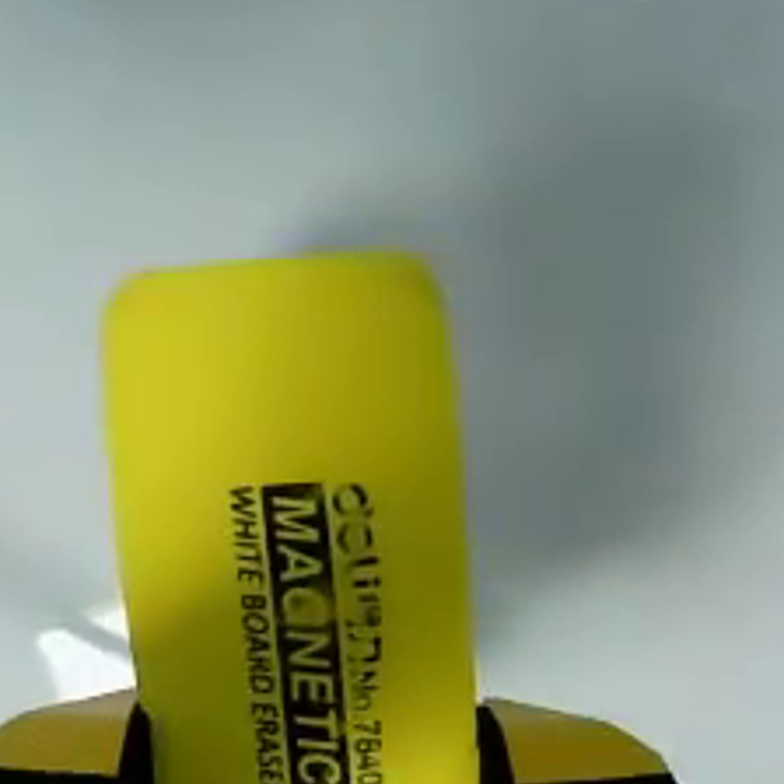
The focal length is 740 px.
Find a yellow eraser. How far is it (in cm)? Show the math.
Pixel: (285, 425)
Opposite edges: (126, 622), (468, 597)
Size in pixels = sqrt((468 - 126)^2 + (622 - 597)^2) = 343 px
Physical size ≈ 4.6 cm
Depth = focal length * physical size / size in pixels = 740 * 4.6 / 343 = 9.9 cm
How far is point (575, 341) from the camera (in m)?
0.18
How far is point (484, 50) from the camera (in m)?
0.19
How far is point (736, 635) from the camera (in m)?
0.17
